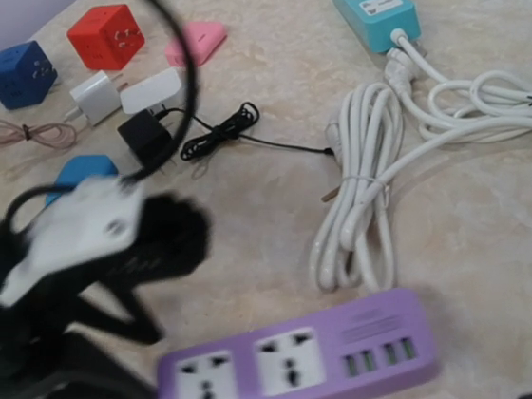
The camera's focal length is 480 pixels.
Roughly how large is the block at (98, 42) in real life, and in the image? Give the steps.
Real span ≈ 8.0 cm
Endpoints: (78, 55), (135, 21)
Span in the image = √((135 − 78)² + (55 − 21)²) = 66 px
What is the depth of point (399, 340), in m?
0.25
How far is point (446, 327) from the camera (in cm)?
27.5
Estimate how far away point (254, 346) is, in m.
0.26
